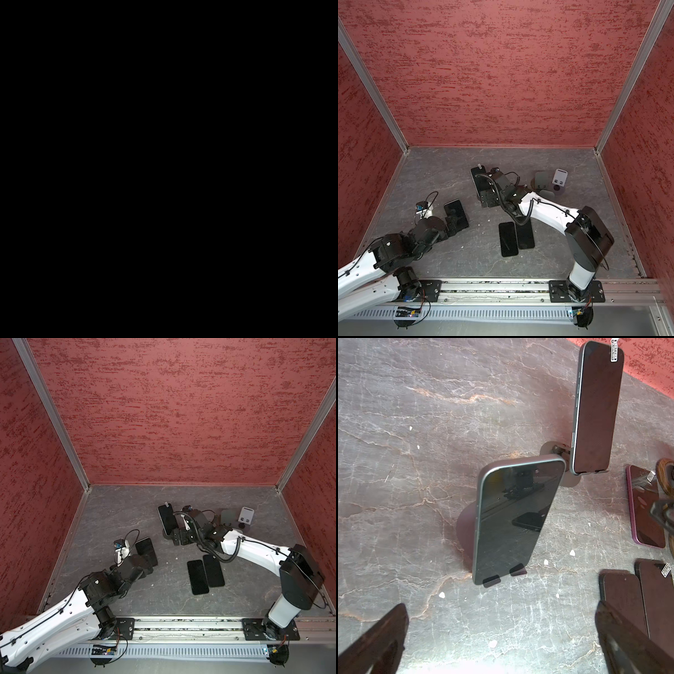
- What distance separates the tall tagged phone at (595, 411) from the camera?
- 10in.
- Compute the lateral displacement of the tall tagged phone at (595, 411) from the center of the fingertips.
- Right by 5in.
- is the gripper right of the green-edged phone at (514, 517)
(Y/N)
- N.
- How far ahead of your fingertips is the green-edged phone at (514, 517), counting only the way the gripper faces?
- 3in.
